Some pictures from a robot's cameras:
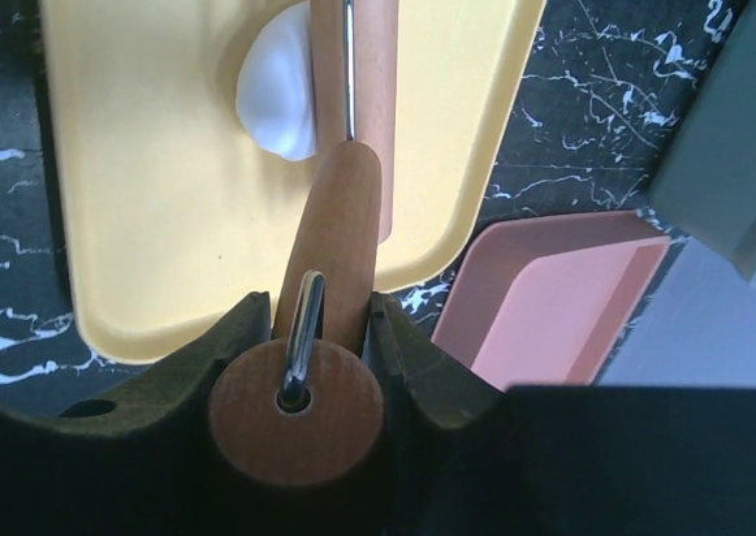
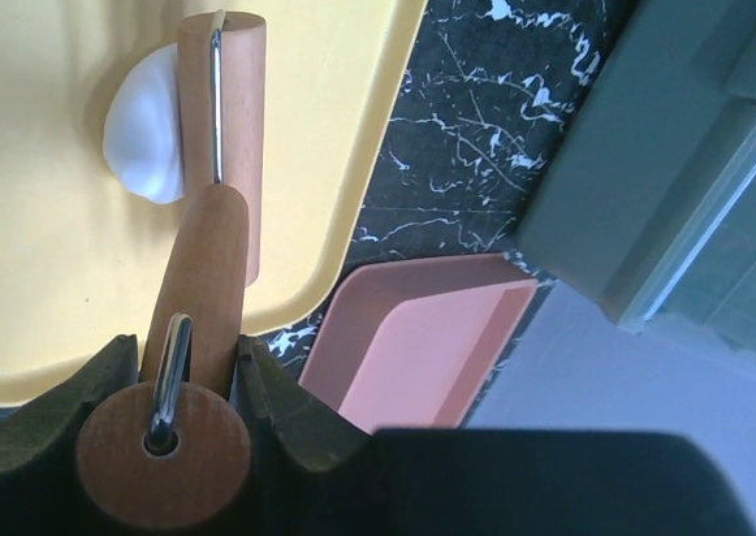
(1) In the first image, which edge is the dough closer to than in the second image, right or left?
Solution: right
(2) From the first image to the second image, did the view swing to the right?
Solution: yes
